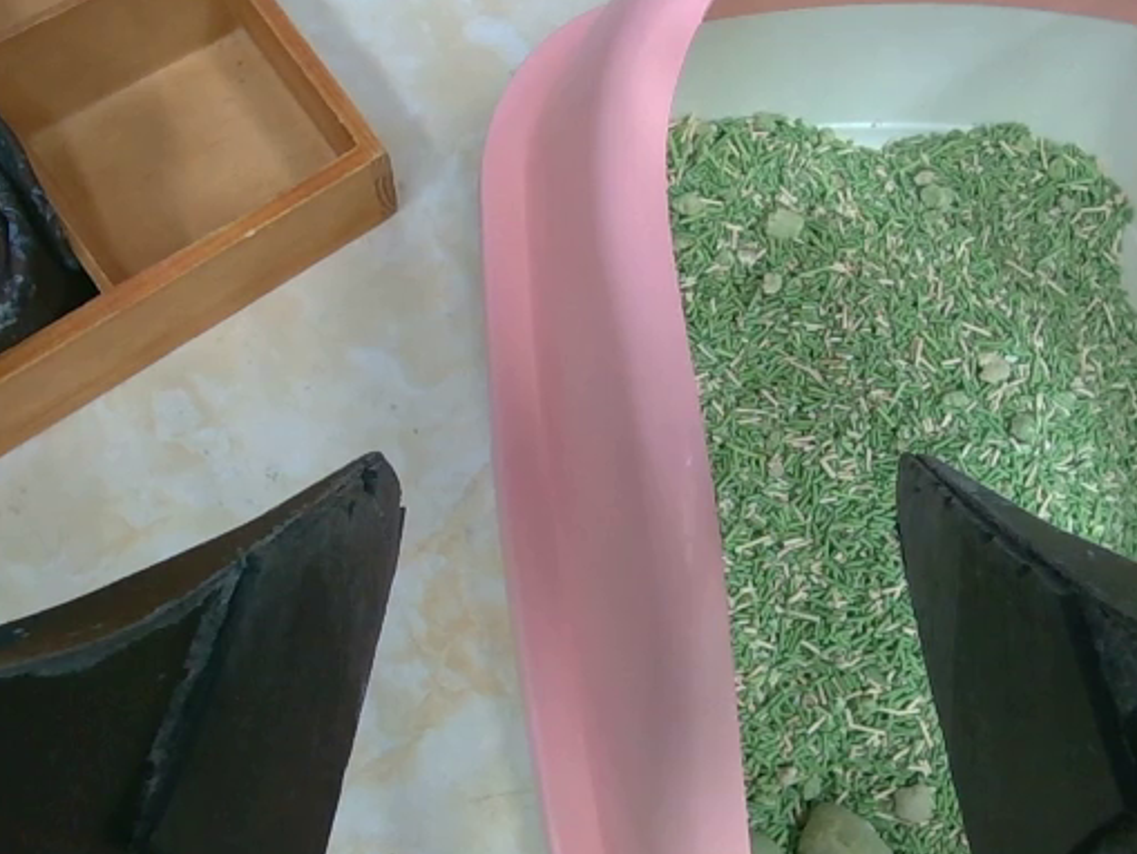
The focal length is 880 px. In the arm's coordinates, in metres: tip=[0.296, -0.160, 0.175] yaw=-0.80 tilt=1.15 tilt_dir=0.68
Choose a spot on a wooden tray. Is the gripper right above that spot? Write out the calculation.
Wooden tray: pixel (164, 141)
Spot straight below the gripper: (631, 492)
Error right in the image ≈ -0.144 m
Error up in the image ≈ 0.132 m
Image right, in the arm's axes = (cos(yaw), sin(yaw)) = (cos(-0.80), sin(-0.80)) = (0.697, -0.717)
Image up, in the arm's axes = (-sin(yaw), cos(yaw)) = (0.717, 0.697)
Move = error right · image right + error up · image up = -0.144 · (0.697, -0.717) + 0.132 · (0.717, 0.697) = (-0.006, 0.195) m
New position = tip + move = (0.296, -0.160) + (-0.006, 0.195) = (0.290, 0.035) m
Length of the move = √((-0.006)² + 0.195²) = 0.195 m
Lined up (within 0.02 m)? 0.195 ≥ 0.02, so no
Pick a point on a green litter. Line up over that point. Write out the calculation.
Green litter: pixel (901, 365)
Spot straight below the gripper: (631, 492)
Error right in the image ≈ 0.107 m
Error up in the image ≈ 0.057 m
Image right, in the arm's axes = (cos(yaw), sin(yaw)) = (cos(-0.80), sin(-0.80)) = (0.697, -0.717)
Image up, in the arm's axes = (-sin(yaw), cos(yaw)) = (0.717, 0.697)
Move = error right · image right + error up · image up = 0.107 · (0.697, -0.717) + 0.057 · (0.717, 0.697) = (0.115, -0.037) m
New position = tip + move = (0.296, -0.160) + (0.115, -0.037) = (0.411, -0.197) m
Length of the move = √(0.115² + (-0.037)²) = 0.121 m
Lined up before moving (within 0.02 m)? 0.121 ≥ 0.02, so no
